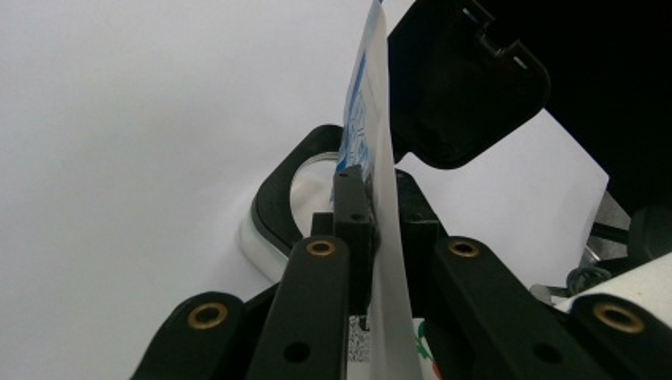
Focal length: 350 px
Q: From the camera, how far is the spot at pixel (412, 138)? Measure in inches. Tell me briefly.
A: Seen from the camera, the spot at pixel (412, 138) lies at a depth of 7.4 in.
Q: What is the depth value of the spot at pixel (168, 174)? Measure in inches. Tell me briefly.
A: Looking through the camera, the spot at pixel (168, 174) is about 8.9 in away.
Q: What is the distance between the camera and the spot at pixel (149, 338)? Measure in inches. Tell me briefly.
A: The spot at pixel (149, 338) has a depth from the camera of 7.6 in.
Q: Determine the distance from the spot at pixel (149, 338) to the spot at pixel (189, 225). Measure in inches. Tell me briefly.
A: The spot at pixel (149, 338) and the spot at pixel (189, 225) are 2.7 in apart.
